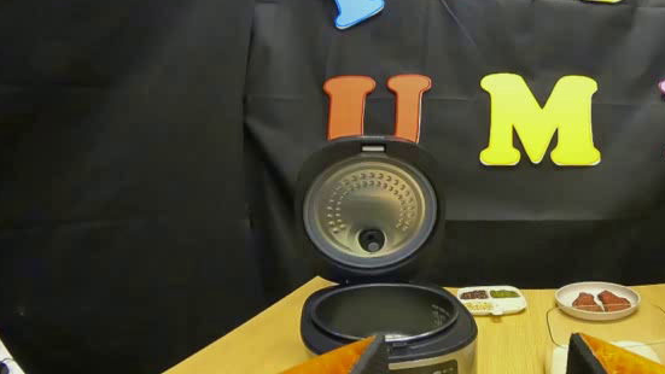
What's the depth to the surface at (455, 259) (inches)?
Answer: 41 inches
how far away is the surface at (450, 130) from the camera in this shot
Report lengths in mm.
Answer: 1040 millimeters
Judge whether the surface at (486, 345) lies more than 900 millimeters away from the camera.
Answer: No
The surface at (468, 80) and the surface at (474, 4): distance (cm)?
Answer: 29 centimeters
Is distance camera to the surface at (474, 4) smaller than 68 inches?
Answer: Yes
